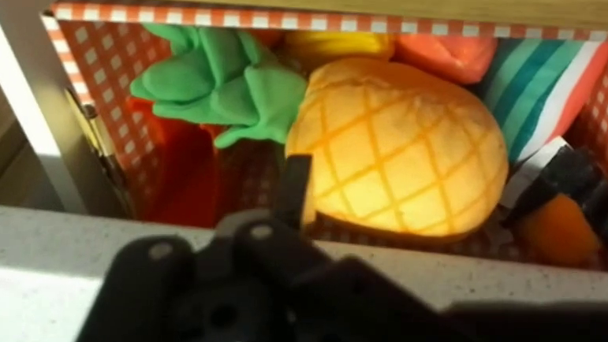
Operator: If the wrist turned the camera toward the plush pineapple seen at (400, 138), would it be turning left or right?
Robot: right
Operator: If the hand sits mid-frame, which side of it, right or left, has less room to spare because of the plush pineapple?
Robot: right
